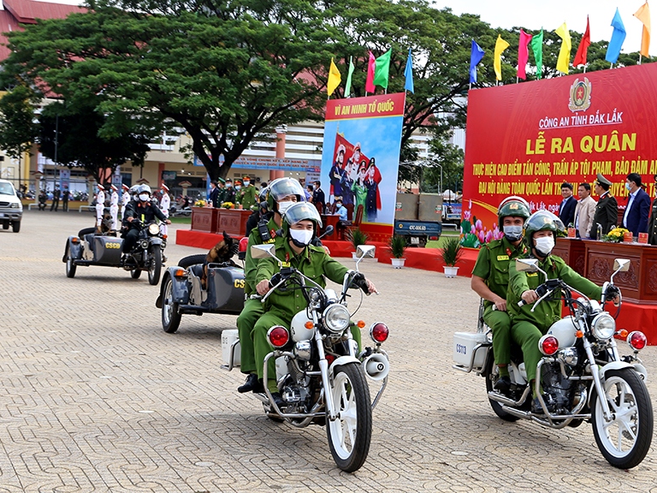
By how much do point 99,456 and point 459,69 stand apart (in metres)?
38.6

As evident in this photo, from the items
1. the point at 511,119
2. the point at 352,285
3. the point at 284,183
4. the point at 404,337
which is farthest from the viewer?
the point at 511,119

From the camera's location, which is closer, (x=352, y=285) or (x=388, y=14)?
(x=352, y=285)

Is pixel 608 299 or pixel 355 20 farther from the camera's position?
pixel 355 20

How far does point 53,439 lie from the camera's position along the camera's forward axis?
6.29 m

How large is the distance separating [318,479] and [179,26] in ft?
141

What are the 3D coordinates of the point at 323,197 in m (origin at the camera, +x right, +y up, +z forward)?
(-0.14, 1.51, 31.16)

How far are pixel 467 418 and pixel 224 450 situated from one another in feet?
6.71

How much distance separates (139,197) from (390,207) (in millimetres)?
11379

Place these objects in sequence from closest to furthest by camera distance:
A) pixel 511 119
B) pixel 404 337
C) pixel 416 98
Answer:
pixel 404 337
pixel 511 119
pixel 416 98

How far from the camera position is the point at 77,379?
8462 mm

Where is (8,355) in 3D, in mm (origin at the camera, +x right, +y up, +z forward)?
(-2976, -1017, 9580)

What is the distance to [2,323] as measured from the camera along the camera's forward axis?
11857 millimetres

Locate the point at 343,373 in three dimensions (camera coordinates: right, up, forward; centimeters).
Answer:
(9, -72, 575)

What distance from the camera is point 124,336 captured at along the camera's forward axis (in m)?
11.2

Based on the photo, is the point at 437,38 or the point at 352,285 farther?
the point at 437,38

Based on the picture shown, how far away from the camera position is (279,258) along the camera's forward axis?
6848 millimetres

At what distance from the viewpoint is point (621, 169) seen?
18.9m

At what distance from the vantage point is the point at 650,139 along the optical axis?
59.5 ft

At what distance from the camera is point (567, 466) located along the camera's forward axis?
6.01 meters

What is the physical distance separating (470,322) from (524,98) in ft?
31.2

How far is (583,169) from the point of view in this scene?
2001 cm

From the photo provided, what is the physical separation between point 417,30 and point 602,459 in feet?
126
